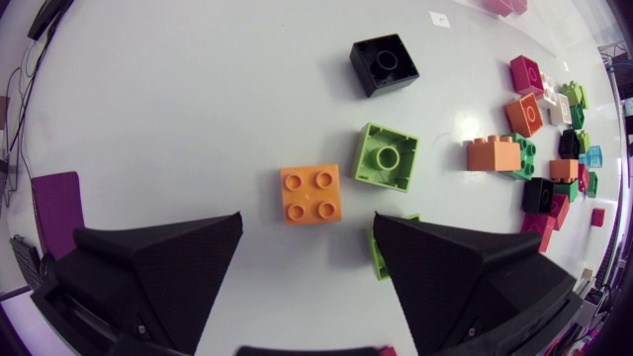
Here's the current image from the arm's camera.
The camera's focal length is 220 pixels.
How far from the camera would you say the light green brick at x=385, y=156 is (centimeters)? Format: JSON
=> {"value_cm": 12.2}
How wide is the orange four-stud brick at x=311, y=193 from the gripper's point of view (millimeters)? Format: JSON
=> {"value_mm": 31}
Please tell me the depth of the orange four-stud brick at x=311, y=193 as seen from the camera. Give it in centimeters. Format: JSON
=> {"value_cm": 11.7}
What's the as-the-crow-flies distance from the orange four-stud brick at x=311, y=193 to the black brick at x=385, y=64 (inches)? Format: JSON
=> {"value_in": 3.5}
